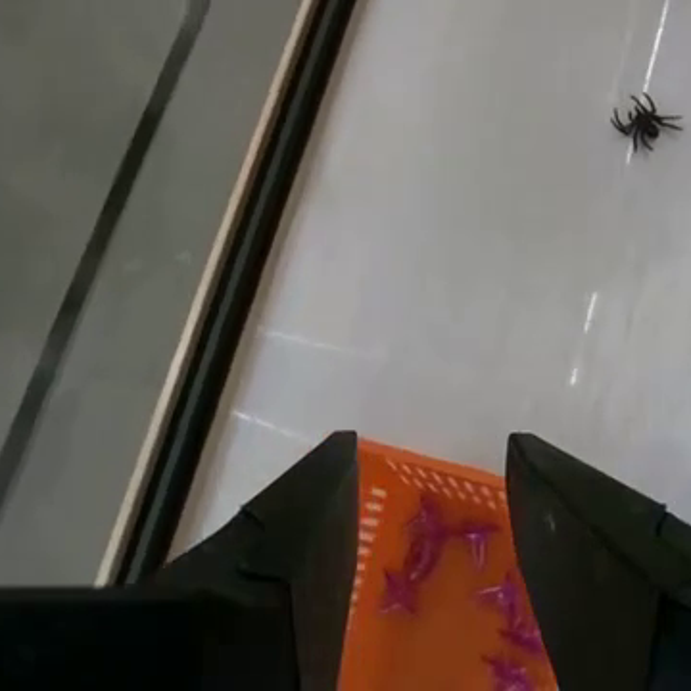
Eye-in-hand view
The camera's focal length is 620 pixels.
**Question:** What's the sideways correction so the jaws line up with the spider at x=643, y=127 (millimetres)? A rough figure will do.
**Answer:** 126 mm to the right.

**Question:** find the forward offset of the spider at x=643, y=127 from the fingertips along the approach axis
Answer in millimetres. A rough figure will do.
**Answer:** About 242 mm.

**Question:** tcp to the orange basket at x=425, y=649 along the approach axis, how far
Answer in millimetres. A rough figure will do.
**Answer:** 122 mm along the approach axis.

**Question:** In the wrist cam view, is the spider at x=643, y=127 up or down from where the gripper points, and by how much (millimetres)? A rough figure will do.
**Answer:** Shift 55 mm up to line up.

